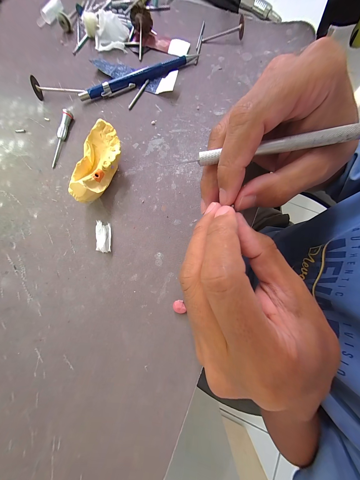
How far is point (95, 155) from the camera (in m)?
0.12
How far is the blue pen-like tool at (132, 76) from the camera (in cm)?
16.7
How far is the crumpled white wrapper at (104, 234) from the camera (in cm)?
13.5
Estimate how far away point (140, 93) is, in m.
0.17
